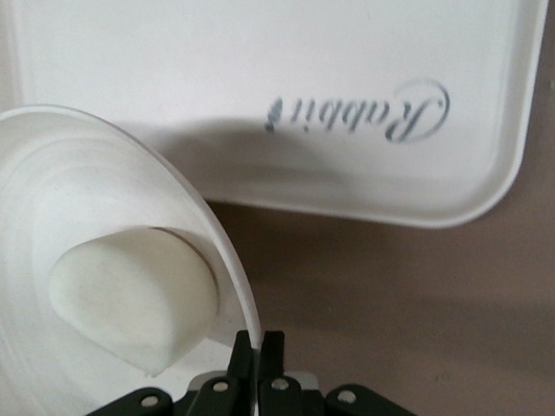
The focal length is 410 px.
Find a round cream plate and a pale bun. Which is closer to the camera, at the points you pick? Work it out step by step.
Round cream plate: at (3, 258), depth ~ 21.5 cm
Pale bun: at (132, 298), depth ~ 15.6 cm
Depths: 15.6 < 21.5
Answer: pale bun
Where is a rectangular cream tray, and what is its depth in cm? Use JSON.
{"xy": [262, 37], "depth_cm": 19.8}
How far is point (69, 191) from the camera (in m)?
0.196
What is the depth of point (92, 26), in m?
0.234
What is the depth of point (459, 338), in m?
0.197
